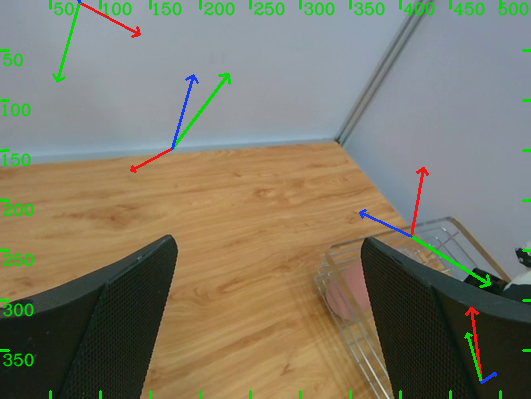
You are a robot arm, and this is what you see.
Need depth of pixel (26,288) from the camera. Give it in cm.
44.8 cm
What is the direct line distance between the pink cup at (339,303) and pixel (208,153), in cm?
45.2 cm
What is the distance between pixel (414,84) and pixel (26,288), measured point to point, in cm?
91.9 cm
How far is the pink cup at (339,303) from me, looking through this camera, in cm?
54.8 cm
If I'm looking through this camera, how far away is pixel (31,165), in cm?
58.4 cm
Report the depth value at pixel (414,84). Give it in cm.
83.5 cm
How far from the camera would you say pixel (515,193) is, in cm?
69.3 cm
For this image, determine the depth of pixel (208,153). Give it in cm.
77.4 cm
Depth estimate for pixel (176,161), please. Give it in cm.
71.9 cm
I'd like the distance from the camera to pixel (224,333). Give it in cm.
50.1 cm
